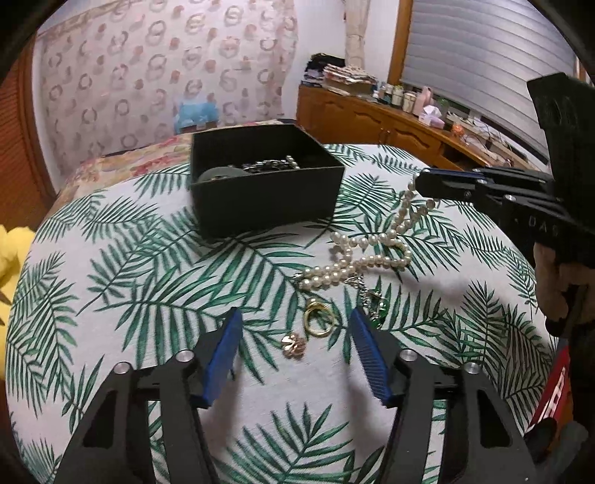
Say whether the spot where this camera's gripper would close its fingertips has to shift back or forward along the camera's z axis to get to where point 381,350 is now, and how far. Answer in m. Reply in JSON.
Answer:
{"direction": "back", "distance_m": 0.051}

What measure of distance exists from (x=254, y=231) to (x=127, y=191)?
194 mm

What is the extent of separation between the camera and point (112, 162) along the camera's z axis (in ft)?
2.866

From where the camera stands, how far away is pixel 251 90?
1621 millimetres

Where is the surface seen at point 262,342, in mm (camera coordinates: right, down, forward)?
(-22, 56, 135)

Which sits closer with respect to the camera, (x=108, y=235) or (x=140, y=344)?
(x=140, y=344)

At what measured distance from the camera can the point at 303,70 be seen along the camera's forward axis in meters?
1.688

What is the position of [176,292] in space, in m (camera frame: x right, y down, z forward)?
(-0.089, 0.029, 0.149)

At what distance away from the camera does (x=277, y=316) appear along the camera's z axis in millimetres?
148

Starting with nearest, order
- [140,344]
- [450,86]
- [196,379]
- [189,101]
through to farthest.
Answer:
[196,379]
[140,344]
[450,86]
[189,101]

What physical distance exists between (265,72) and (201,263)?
212.2cm

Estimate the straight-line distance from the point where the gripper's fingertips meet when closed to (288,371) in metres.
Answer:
0.036

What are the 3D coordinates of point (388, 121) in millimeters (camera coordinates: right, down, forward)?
(579, -839, 1193)

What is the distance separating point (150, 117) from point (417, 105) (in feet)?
6.740

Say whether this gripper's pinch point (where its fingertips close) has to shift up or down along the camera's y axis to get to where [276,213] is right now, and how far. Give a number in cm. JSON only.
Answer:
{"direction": "up", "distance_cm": 6.9}

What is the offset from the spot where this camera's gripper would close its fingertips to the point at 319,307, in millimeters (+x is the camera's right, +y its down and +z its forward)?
(15, 2, 23)

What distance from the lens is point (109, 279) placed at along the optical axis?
0.145 m

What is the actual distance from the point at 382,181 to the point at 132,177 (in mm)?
1054

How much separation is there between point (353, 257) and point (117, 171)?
1232 mm

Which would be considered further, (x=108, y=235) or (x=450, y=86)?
(x=450, y=86)

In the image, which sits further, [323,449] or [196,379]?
[323,449]

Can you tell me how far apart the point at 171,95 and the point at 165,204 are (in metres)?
1.898

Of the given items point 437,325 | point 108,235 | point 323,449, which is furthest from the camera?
point 108,235

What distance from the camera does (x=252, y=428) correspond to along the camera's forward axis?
0.320 ft

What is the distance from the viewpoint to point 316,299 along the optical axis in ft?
0.528

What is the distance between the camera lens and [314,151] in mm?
226

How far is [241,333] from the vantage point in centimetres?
12.0
